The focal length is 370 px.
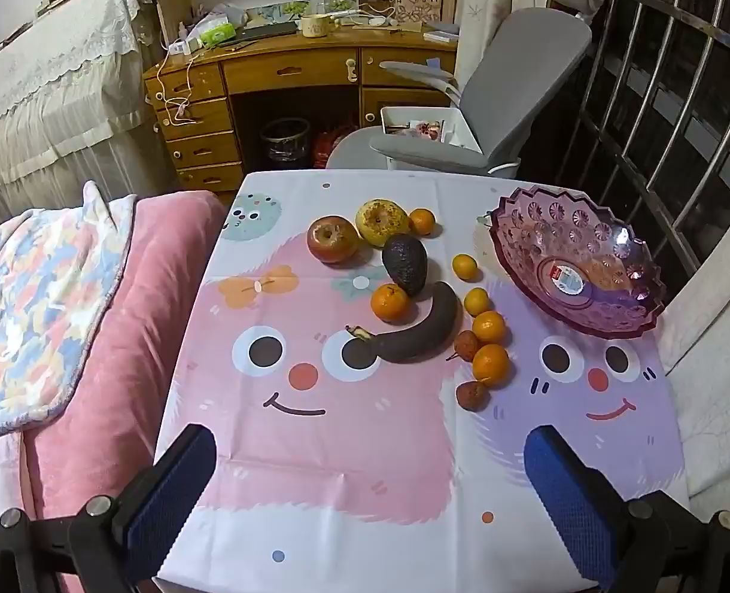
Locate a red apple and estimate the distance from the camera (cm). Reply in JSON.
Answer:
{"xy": [332, 239], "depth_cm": 46.6}

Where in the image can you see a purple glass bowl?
[578, 260]

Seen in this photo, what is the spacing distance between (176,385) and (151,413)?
0.824ft

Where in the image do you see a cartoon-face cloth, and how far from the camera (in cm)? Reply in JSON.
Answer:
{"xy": [309, 458], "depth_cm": 34.8}

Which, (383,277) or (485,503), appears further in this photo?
(383,277)

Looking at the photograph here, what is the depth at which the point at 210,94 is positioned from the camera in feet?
3.758

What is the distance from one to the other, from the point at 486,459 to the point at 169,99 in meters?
1.508

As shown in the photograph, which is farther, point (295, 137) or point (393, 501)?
point (295, 137)

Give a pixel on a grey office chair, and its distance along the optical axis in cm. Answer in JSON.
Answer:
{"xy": [488, 99], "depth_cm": 80.7}

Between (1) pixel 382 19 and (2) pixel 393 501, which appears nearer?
(2) pixel 393 501

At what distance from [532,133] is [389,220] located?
0.776 metres

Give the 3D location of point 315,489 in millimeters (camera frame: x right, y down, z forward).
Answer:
(-50, 191, 327)

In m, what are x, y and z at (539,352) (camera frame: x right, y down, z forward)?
(0.216, 0.066, 0.416)

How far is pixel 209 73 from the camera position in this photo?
1.077 metres

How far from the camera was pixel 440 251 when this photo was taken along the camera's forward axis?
0.515m

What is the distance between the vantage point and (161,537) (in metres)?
0.070

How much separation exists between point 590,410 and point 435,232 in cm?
33.1

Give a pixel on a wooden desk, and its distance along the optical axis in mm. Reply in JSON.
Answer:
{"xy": [279, 75], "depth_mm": 1114}

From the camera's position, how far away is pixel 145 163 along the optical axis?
131.3 cm

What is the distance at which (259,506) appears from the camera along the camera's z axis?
1.034ft

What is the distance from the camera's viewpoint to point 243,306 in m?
0.462

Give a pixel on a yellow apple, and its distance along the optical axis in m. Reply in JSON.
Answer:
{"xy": [382, 221], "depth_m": 0.488}

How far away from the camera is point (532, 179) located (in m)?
1.063
